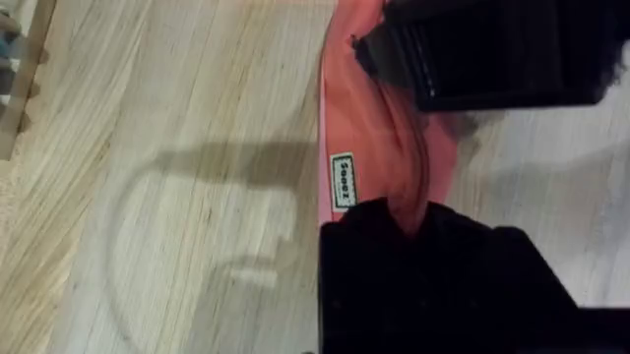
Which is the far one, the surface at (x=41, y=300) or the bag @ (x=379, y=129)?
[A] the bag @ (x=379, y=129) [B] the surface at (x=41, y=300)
B
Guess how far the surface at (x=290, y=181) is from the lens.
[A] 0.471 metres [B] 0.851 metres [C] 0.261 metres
C
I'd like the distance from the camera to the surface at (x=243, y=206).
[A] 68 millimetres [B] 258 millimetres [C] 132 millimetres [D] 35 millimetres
B
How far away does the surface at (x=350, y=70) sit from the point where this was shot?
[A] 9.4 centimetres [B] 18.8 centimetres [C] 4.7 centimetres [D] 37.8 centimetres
B
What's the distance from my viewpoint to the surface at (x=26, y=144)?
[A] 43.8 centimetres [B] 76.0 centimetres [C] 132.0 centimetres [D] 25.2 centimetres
D
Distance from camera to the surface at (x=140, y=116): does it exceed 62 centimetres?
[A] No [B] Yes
A
